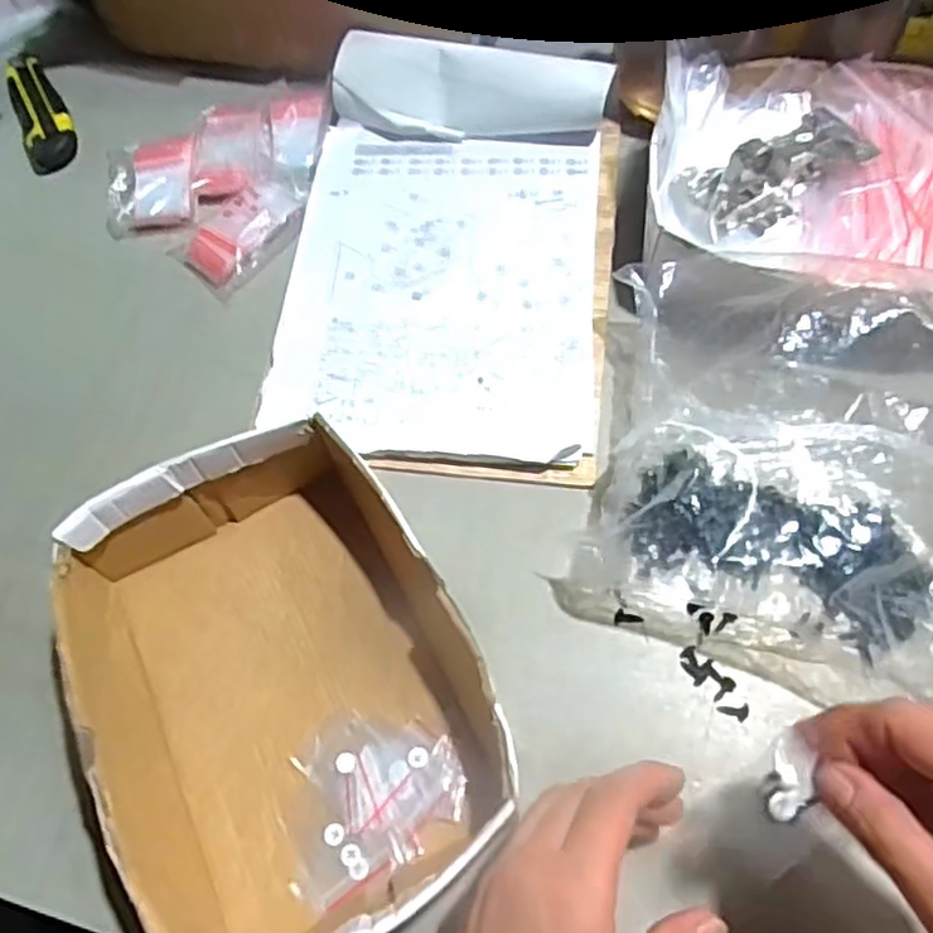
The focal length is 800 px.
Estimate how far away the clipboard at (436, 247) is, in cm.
55.7
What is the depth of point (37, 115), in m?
0.65
